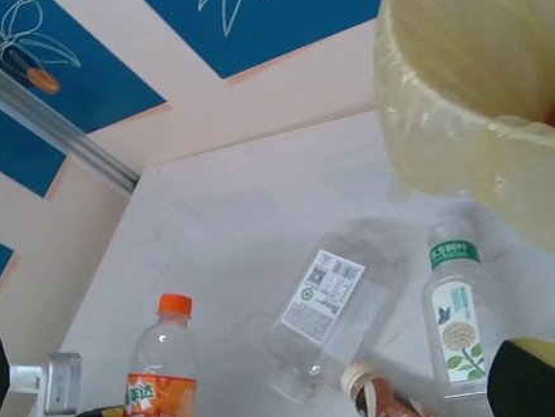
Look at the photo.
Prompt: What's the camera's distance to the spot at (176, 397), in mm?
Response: ~417 millimetres

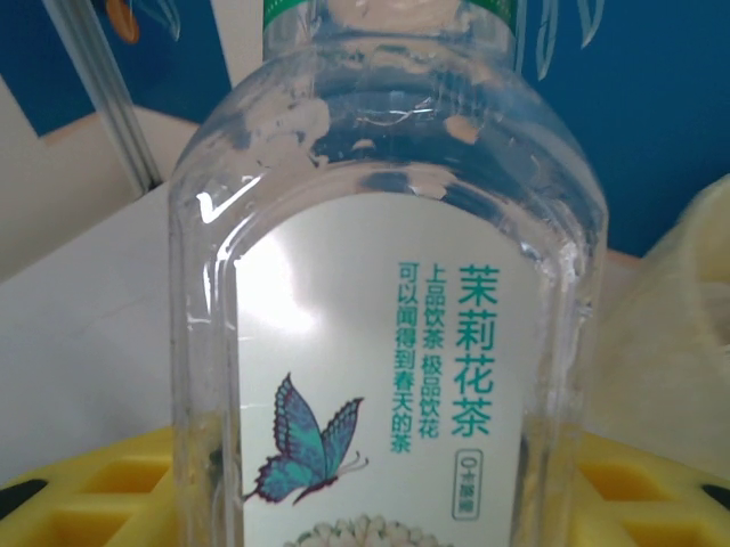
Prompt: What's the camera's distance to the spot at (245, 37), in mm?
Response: ~512 millimetres

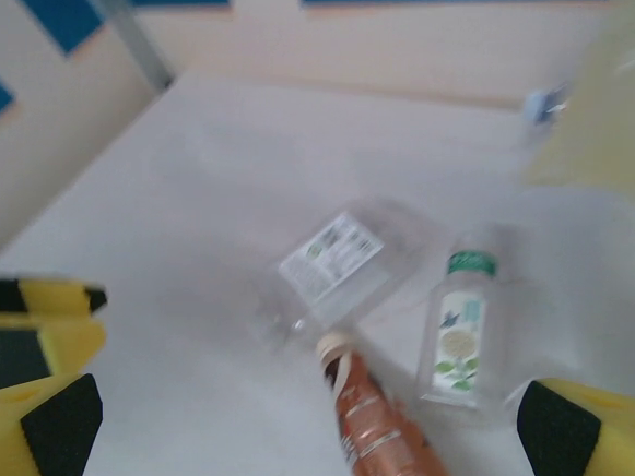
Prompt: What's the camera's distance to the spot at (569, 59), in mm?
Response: ~443 millimetres

